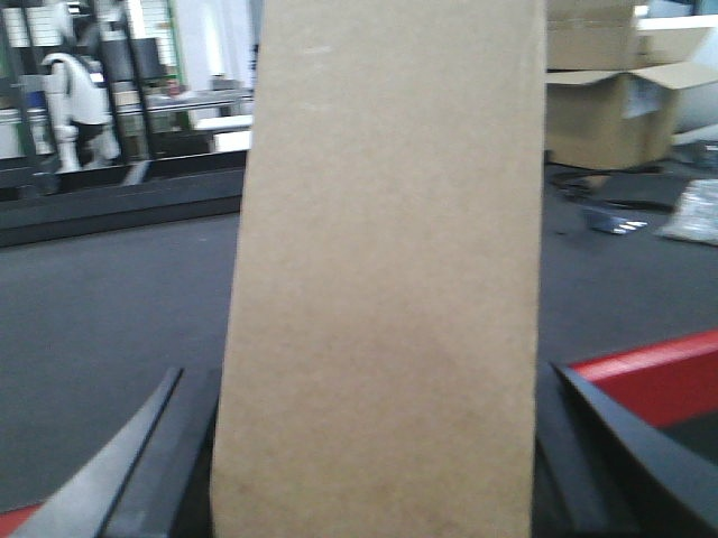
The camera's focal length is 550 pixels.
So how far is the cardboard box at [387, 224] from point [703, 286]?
82 centimeters
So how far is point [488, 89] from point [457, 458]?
6 centimeters
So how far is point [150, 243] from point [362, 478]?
117 centimeters
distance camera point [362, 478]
9 centimeters
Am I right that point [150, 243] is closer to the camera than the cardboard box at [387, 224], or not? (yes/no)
no
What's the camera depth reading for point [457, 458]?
8 centimeters
